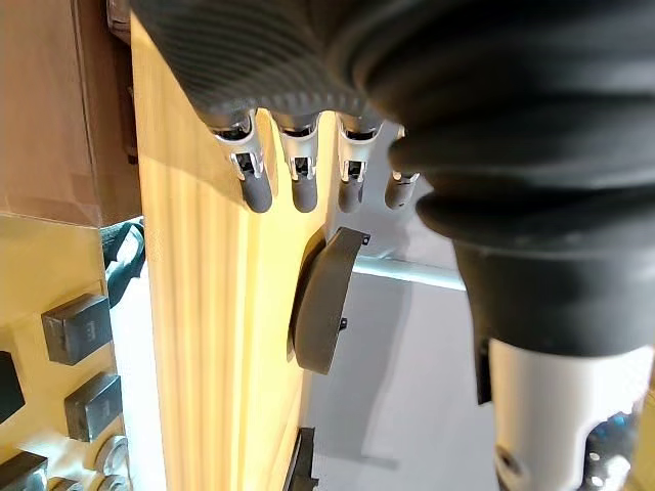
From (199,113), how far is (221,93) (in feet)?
0.053

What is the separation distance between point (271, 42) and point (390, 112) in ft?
0.099

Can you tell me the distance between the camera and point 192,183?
0.522ft

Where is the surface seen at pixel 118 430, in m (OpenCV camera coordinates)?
(-0.577, 0.456, 0.820)

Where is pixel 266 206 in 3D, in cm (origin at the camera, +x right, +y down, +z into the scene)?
(-3.4, -2.5, 15.3)

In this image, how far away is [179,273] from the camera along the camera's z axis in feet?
0.620

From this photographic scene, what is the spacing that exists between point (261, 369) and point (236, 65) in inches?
8.20

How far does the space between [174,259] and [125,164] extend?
0.201 meters

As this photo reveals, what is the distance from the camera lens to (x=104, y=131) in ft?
0.972

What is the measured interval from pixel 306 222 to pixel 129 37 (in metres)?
0.230

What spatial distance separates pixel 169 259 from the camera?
18.6 centimetres

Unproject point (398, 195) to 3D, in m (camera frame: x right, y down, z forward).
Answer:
(0.030, -0.030, 0.150)

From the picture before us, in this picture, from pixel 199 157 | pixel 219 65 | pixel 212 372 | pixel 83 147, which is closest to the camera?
pixel 219 65

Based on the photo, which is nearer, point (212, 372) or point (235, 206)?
point (235, 206)

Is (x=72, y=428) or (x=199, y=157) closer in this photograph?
(x=199, y=157)

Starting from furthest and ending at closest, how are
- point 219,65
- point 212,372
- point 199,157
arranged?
point 212,372, point 199,157, point 219,65

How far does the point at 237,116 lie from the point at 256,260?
0.317 feet

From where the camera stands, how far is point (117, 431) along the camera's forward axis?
817mm

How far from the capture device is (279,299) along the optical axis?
0.817 feet

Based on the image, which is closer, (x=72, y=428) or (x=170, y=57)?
(x=170, y=57)

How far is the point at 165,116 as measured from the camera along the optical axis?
147 mm

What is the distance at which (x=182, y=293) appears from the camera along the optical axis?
0.195m

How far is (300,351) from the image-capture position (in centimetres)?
31.3
